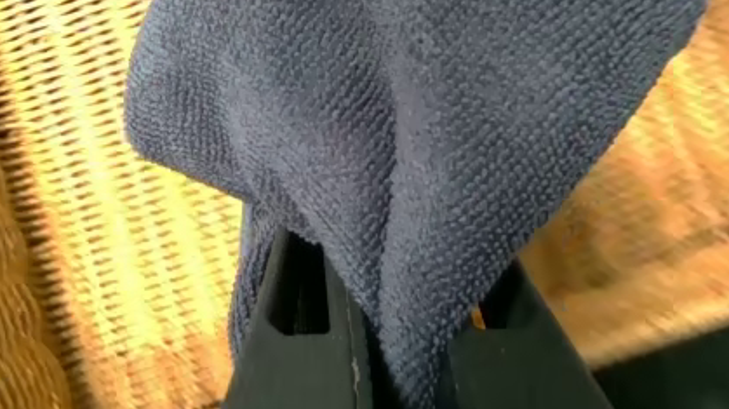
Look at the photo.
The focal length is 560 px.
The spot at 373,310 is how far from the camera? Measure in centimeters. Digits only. 8.9
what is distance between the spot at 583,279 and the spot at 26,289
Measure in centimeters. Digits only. 24.3
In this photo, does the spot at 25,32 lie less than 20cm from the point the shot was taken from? no
